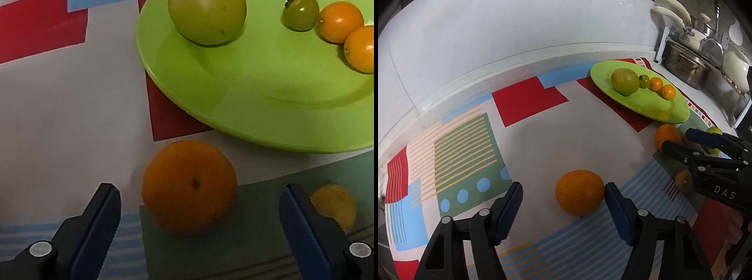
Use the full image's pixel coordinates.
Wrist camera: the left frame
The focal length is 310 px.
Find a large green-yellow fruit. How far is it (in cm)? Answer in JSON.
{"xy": [207, 8], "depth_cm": 18.5}
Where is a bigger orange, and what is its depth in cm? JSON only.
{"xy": [189, 186], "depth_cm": 12.0}
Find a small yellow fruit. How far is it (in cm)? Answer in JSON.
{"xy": [336, 203], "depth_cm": 12.2}
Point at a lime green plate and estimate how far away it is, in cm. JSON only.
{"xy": [296, 105], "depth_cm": 17.6}
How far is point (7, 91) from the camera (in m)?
0.20
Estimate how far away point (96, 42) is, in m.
0.23
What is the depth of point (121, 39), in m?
0.23
